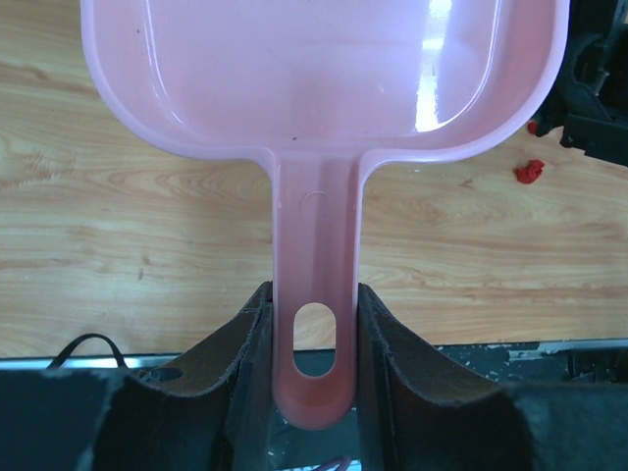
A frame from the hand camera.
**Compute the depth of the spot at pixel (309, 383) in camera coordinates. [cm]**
About 12.8 cm.

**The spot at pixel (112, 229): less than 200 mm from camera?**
No.

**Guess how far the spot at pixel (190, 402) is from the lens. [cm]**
About 4.2 cm.

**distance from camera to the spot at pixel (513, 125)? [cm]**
About 11.4 cm.

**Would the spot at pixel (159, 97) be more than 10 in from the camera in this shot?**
No.

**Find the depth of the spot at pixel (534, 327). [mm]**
About 558 mm.

